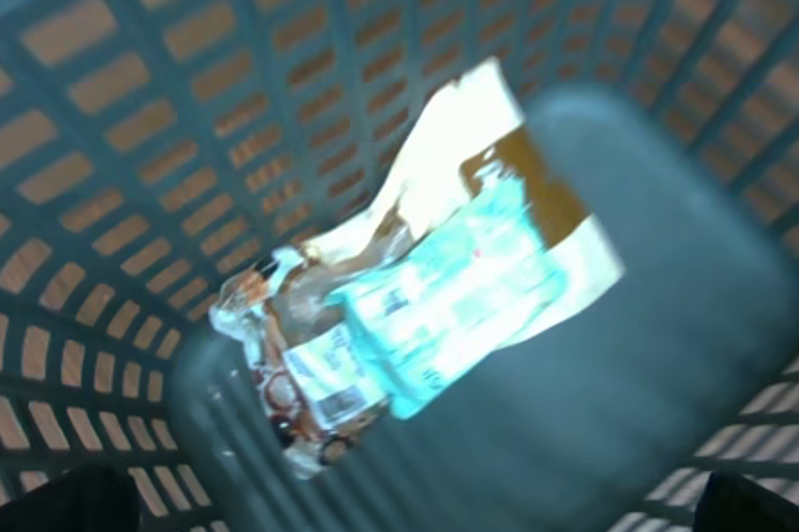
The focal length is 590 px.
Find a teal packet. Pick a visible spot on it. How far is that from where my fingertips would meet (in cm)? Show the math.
Where the fingertips would meet: pixel (403, 498), depth ≈ 9.5 cm
Teal packet: pixel (437, 308), depth ≈ 30.6 cm
Ahead = object depth - fingertip depth = 30.6 - 9.5 = 21.1 cm
Right of the fingertips ≈ 1.5 cm
Down from the fingertips ≈ -2.5 cm
Total distance = √(ahead² + right² + down²) = √(21.1² + 1.5² + (-2.5)²) = 21.3 cm
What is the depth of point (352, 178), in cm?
33.5
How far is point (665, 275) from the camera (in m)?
0.37
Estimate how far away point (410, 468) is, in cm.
33.1
